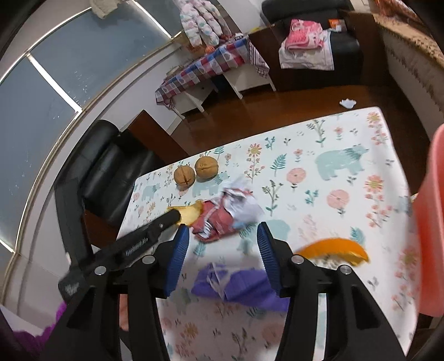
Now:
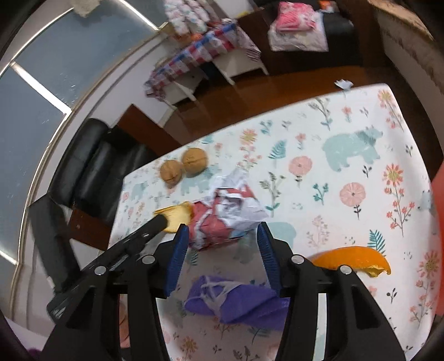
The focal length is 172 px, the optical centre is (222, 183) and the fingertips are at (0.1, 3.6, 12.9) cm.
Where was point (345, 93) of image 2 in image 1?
[339, 115]
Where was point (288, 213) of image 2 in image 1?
[284, 212]
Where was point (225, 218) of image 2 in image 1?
[230, 210]
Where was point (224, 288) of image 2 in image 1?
[228, 272]
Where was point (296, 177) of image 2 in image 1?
[292, 184]
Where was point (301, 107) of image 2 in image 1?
[300, 126]
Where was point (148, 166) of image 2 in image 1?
[161, 170]
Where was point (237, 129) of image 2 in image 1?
[245, 143]
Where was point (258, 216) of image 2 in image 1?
[258, 211]
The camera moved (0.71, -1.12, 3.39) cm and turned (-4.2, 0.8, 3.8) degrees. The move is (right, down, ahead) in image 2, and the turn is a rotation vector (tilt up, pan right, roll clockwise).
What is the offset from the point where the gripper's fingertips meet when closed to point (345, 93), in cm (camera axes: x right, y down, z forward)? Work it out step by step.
Same point in image 1: (339, 115)
Lens distortion: too large to triangulate
Depth by eye ≈ 13.6 cm
Right of the camera ≈ 13.7 cm
Down from the camera ≈ -10.0 cm
Offset = (right, down, depth) − fingertips = (13.7, -10.0, 13.6) − (0.1, 3.6, 12.9) = (13.6, -13.6, 0.7) cm
Would the fingertips close on that exact spot? no
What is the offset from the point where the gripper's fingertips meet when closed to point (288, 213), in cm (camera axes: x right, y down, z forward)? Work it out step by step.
Same point in image 1: (284, 212)
Lens distortion: small
Corrected for the turn = (284, 212) rotated by (4.2, -0.8, -3.8) degrees = (282, 195)
Parallax in y = 195 − 213 = -18 px
Pixels from centre = 195 − 183 = 12 px
Depth = (focal length × move down − pixels from centre × move ahead) / parallax = (172 × (-1.12) − 12 × 3.39) / (-18) = (-192.64 − 40.68) / (-18) = -233.32 / (-18) = 13.0 cm
Right of the camera ≈ 5.3 cm
Down from the camera ≈ 2.4 cm
Offset = (right, down, depth) − fingertips = (5.3, 2.4, 13.0) − (0.1, 3.6, 12.9) = (5.2, -1.2, 0.1) cm
Would the fingertips close on that exact spot? no
